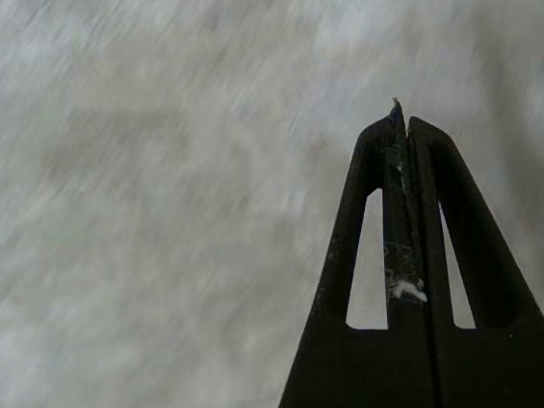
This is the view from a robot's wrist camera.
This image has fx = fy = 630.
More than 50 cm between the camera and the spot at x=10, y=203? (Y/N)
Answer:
N
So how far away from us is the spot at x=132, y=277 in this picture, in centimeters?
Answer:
~36.3 cm
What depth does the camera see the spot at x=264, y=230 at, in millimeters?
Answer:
~354 mm
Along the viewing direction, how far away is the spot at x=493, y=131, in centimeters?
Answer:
~33.2 cm
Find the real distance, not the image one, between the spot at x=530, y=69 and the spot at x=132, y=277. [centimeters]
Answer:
~24.5 cm
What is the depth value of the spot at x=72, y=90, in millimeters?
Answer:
~320 mm
